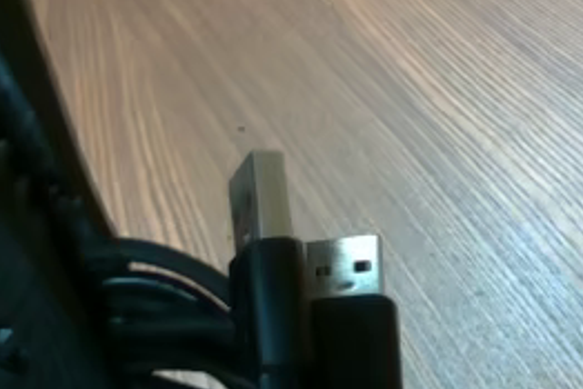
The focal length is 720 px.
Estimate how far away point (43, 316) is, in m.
0.107
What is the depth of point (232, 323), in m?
0.110
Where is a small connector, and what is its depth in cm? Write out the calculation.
Location: (341, 261)
Edge pixels: (306, 269), (382, 264)
Size in pixels = √((382 - 306)² + (269 - 264)²) = 76 px
Physical size ≈ 1.1 cm
Depth = focal length × physical size / size in pixels = 720 × 1.1 / 76 = 10.4 cm
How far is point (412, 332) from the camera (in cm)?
27.4
